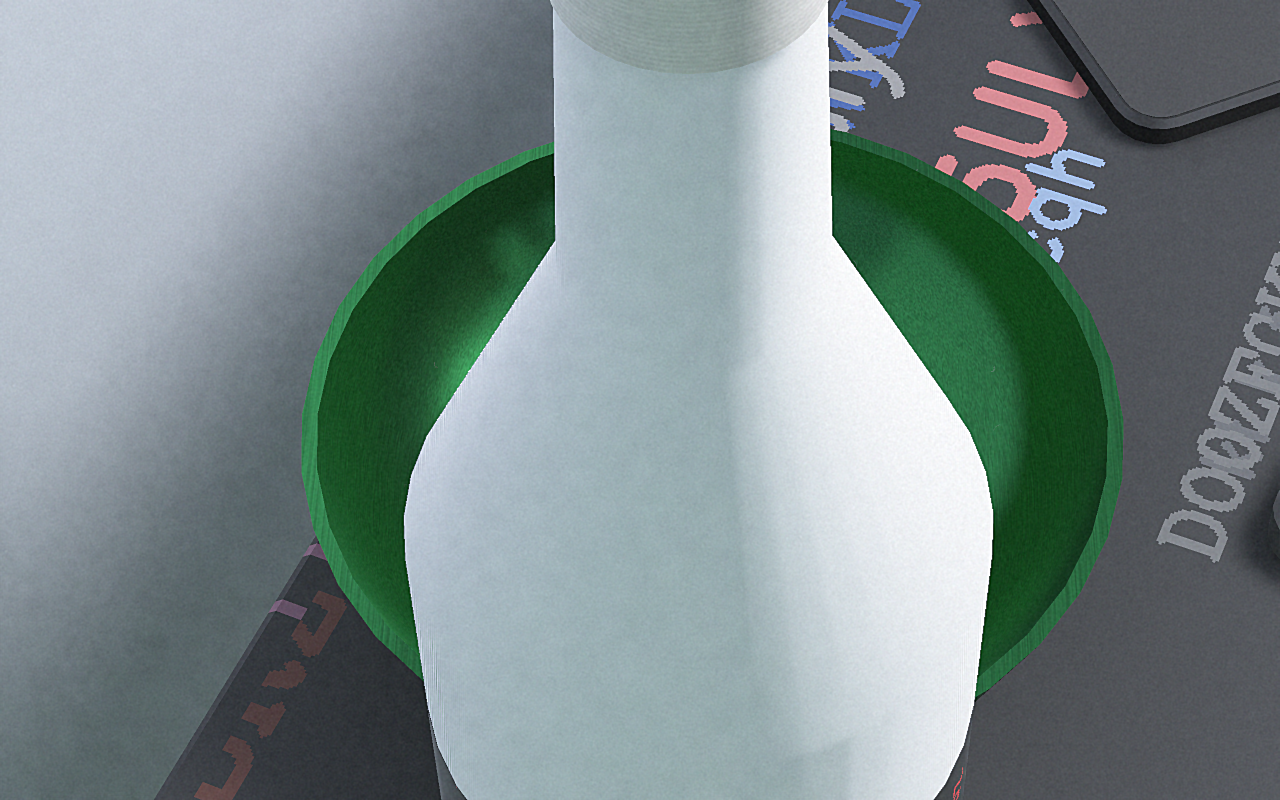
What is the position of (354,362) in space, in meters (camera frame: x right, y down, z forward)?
(-0.057, -0.007, 0.598)

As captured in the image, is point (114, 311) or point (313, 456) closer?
point (313, 456)

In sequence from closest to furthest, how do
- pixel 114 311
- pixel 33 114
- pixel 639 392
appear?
1. pixel 639 392
2. pixel 33 114
3. pixel 114 311

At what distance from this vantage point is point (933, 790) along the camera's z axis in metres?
0.402

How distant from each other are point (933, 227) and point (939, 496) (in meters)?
0.254

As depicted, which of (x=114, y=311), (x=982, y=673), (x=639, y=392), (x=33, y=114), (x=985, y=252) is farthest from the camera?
(x=114, y=311)

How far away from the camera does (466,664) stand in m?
0.374

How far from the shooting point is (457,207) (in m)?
0.615

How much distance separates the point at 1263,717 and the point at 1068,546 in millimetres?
54

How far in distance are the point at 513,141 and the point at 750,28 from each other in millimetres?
753

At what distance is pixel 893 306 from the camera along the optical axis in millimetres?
626

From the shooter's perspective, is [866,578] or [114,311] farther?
[114,311]

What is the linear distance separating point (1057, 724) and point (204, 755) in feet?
0.543

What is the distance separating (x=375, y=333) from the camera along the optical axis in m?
0.604

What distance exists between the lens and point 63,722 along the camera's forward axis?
33.43 inches

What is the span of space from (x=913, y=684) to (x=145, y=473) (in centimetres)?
50.6

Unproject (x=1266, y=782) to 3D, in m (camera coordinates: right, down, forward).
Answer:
(0.120, 0.073, 0.575)

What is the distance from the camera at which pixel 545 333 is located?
0.350 metres

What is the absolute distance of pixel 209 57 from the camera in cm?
80.2

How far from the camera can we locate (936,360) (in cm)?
62.0

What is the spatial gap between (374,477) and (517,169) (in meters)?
0.073

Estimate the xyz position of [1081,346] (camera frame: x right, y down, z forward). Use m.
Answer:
(0.086, -0.010, 0.590)

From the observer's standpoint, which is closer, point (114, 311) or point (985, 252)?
point (985, 252)
